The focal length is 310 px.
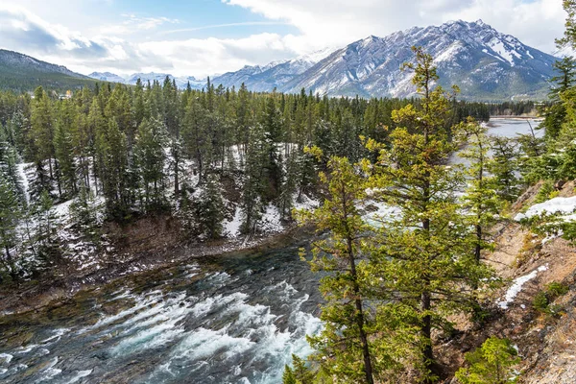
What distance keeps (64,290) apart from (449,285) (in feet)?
127

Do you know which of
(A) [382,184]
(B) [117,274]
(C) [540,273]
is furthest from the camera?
(B) [117,274]

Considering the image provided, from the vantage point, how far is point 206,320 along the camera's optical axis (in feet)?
89.4

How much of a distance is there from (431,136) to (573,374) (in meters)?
8.21

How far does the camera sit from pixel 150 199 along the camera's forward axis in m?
51.1

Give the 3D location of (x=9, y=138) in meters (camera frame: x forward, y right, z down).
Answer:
(70.88, -63.00, -12.04)

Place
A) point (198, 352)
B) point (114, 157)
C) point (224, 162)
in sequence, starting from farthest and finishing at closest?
point (224, 162), point (114, 157), point (198, 352)

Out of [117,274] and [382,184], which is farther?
[117,274]

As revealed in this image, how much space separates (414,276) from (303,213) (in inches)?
179

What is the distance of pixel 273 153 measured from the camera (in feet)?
201

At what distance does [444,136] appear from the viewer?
12.3 m

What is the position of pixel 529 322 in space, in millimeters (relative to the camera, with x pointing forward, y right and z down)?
(12406, 9547, 5144)

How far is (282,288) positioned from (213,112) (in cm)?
4109

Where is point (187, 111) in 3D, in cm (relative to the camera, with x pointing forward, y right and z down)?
(5519, -1765, -1410)

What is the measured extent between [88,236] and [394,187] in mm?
42974

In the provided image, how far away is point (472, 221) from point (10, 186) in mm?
51314

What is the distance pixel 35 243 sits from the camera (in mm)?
38562

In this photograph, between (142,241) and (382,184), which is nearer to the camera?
(382,184)

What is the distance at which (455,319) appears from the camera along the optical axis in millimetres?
16812

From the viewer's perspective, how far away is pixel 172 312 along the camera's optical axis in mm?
28797

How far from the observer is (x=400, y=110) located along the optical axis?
476 inches

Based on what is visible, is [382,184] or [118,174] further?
[118,174]

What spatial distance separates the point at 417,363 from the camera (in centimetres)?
1181
